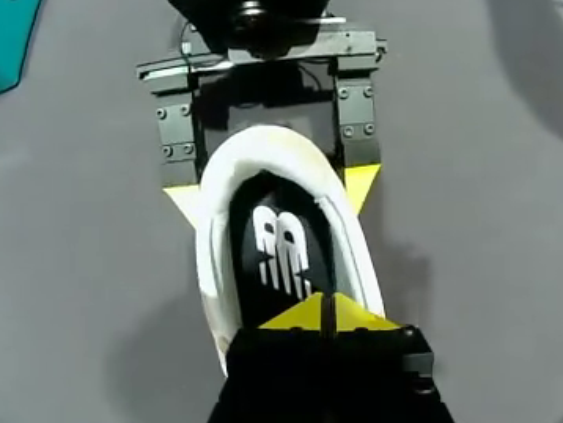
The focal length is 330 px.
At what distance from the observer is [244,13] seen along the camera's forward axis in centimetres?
10.6

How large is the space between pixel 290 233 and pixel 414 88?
0.484 ft

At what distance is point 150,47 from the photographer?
0.789ft

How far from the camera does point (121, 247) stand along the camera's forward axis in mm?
236

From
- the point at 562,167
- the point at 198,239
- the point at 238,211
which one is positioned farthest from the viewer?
the point at 562,167

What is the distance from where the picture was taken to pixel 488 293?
220 millimetres

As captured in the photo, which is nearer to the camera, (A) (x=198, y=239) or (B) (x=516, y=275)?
(A) (x=198, y=239)

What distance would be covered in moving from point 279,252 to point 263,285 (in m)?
0.022

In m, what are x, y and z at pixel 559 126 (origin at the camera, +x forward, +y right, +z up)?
(0.219, 0.251, 0.073)

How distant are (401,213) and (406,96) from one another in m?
0.089

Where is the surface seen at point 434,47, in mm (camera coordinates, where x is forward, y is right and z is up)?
(228, 122, 134)

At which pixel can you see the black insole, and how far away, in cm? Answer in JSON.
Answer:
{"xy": [280, 247], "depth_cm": 19.2}

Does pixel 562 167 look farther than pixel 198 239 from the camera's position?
Yes

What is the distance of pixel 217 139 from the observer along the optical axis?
0.771ft

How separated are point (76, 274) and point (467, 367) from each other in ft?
1.070

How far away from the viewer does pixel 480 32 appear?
0.225 metres

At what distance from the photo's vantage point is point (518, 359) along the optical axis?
0.216 m

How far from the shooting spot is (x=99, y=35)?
24.4cm
